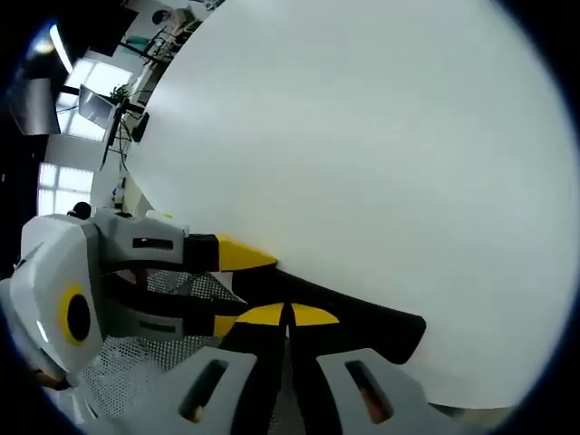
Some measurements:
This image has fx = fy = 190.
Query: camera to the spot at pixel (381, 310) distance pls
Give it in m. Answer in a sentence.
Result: The spot at pixel (381, 310) is at a depth of 0.101 m.
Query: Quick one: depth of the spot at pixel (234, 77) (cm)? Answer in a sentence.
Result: The distance from the camera to the spot at pixel (234, 77) is 20.6 cm.
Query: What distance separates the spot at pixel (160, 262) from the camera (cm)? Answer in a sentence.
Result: The distance between the lens and the spot at pixel (160, 262) is 9.7 cm.
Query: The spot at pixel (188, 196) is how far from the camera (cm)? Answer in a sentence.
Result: The depth of the spot at pixel (188, 196) is 22.3 cm.
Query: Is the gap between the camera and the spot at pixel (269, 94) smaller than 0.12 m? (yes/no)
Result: no
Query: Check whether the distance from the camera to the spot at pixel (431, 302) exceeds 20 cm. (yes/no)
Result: no
